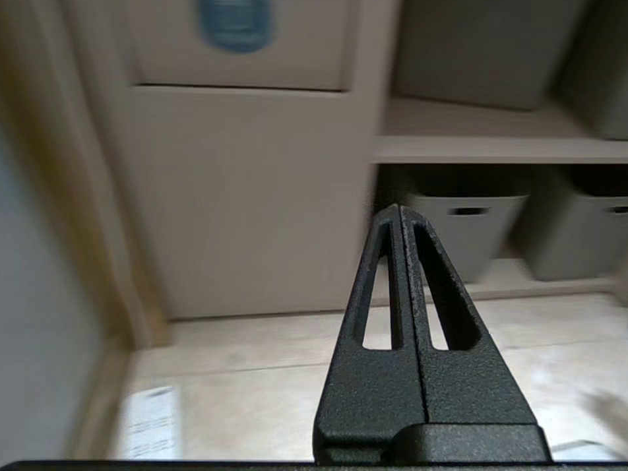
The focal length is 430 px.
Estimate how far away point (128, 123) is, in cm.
61.0
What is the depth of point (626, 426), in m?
0.901
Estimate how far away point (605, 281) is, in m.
1.139
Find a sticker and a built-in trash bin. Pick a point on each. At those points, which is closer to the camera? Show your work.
Sticker: pixel (234, 16), depth ≈ 54.0 cm
Built-in trash bin: pixel (595, 204), depth ≈ 91.6 cm
Compare the depths: 54.0 < 91.6
Answer: sticker
